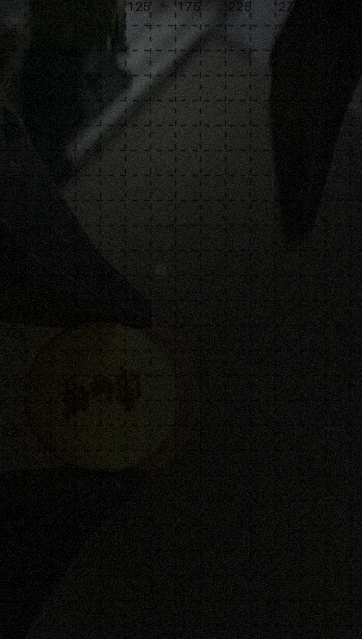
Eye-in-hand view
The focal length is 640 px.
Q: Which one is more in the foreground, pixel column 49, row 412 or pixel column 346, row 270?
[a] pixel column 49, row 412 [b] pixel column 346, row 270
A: [a] pixel column 49, row 412
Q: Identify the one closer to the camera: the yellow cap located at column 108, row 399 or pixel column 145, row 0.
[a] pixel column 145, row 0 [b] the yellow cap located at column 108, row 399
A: [b] the yellow cap located at column 108, row 399
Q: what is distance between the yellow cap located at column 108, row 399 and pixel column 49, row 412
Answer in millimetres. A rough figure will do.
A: 12 mm
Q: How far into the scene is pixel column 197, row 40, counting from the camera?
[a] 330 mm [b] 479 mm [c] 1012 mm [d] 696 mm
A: [d] 696 mm
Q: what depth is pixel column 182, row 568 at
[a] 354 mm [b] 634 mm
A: [a] 354 mm
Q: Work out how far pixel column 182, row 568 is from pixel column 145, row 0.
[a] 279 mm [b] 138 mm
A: [a] 279 mm
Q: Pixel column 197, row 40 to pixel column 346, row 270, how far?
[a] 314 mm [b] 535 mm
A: [a] 314 mm
